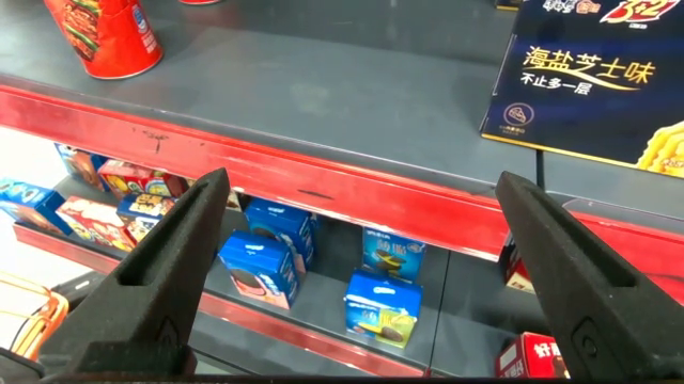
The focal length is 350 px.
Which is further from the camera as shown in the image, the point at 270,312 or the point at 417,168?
the point at 270,312

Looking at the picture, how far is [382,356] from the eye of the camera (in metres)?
0.558

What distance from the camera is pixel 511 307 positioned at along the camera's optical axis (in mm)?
595

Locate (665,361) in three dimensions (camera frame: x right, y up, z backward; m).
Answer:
(0.058, -0.030, -0.062)

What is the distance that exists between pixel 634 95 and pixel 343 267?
21.22 inches

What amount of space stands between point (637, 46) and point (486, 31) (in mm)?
193

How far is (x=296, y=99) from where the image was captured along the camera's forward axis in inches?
10.89

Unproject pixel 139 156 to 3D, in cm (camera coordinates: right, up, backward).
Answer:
(-17.1, 3.0, -29.5)

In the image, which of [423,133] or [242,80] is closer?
[423,133]

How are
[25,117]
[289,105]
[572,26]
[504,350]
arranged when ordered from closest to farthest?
[572,26] < [289,105] < [25,117] < [504,350]

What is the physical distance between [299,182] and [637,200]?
20.4 centimetres

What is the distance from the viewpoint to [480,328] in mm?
579

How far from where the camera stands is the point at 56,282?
1040 millimetres

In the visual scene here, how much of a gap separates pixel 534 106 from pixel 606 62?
0.039 m

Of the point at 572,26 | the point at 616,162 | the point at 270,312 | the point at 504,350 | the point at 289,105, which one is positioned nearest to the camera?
the point at 572,26

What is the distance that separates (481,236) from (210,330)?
2.052 feet

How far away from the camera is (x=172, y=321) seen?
3.08 inches

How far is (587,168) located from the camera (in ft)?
0.696

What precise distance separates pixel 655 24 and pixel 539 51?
4.6 cm

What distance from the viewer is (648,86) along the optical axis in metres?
0.175

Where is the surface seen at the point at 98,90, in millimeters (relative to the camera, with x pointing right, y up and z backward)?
(-209, 88, -299)

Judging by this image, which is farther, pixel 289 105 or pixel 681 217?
pixel 289 105

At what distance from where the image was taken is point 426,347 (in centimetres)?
56.5
